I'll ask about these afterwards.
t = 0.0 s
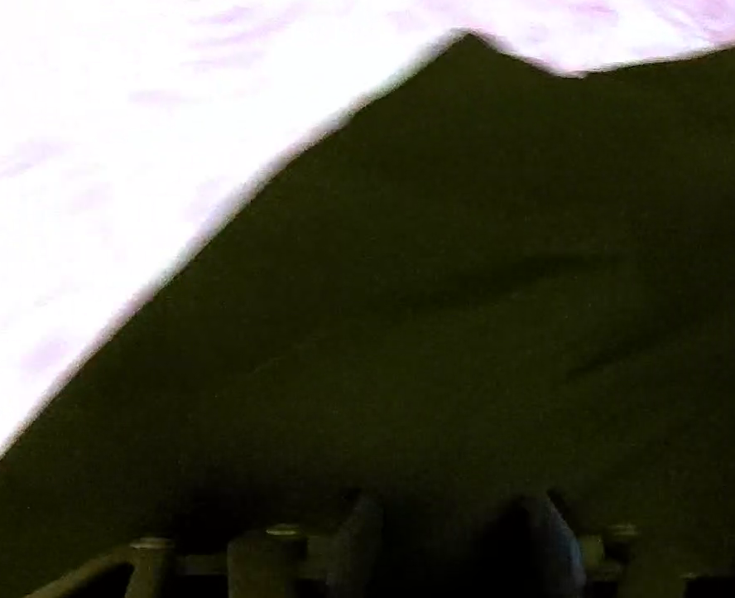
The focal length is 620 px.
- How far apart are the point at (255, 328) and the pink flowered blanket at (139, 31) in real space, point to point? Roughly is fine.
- 0.14 m
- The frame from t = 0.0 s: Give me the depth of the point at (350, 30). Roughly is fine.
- 0.24 m
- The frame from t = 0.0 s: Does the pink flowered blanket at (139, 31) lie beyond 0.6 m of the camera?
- no
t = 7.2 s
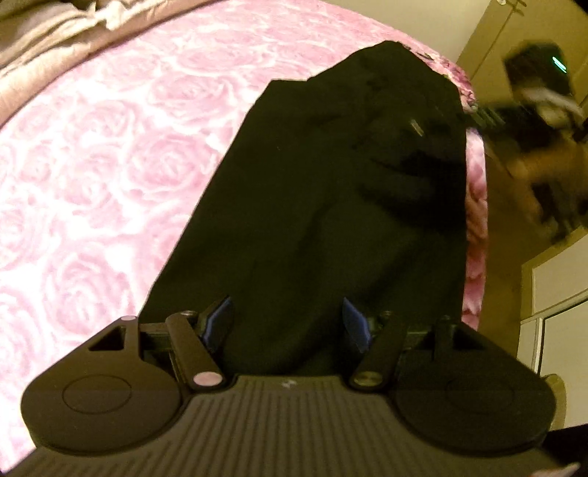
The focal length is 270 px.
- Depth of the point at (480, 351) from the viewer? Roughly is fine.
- 0.07 m
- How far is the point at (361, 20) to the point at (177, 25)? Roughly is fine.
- 0.39 m
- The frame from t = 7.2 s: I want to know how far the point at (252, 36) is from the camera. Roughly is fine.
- 0.37 m
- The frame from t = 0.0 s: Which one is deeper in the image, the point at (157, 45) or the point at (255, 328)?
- the point at (157, 45)
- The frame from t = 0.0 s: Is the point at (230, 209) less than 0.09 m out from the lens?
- no
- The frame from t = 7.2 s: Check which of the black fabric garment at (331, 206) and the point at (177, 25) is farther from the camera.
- the point at (177, 25)
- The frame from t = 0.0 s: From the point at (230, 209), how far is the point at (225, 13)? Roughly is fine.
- 0.09 m
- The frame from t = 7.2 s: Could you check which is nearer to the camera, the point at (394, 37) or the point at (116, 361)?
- the point at (116, 361)
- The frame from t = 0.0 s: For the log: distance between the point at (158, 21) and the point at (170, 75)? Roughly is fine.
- 0.03 m
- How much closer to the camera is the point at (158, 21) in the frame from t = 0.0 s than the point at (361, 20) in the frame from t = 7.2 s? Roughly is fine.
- 0.21 m
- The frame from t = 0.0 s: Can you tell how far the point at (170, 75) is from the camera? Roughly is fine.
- 0.23 m
